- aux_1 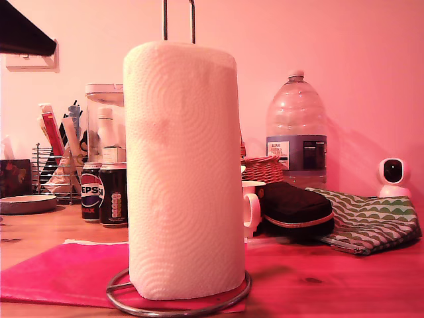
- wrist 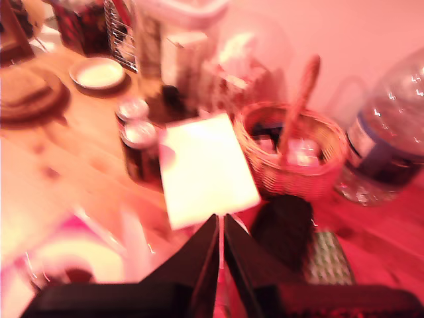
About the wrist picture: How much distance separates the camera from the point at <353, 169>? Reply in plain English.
Seen from the camera, the point at <353, 169> lies at a depth of 22.4 inches.
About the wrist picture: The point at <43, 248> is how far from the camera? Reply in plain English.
The camera sees the point at <43, 248> at a depth of 19.0 inches.
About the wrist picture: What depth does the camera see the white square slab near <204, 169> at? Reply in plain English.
In camera coordinates, the white square slab near <204, 169> has a depth of 21.0 inches.
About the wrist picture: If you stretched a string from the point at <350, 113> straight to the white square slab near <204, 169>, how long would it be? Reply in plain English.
Straight-line distance, the point at <350, 113> to the white square slab near <204, 169>: 14.0 inches.
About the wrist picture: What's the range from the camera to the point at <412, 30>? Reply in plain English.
From where the picture was taken, the point at <412, 30> is about 19.4 inches away.
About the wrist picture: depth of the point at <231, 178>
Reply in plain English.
Looking through the camera, the point at <231, 178> is about 20.1 inches away.
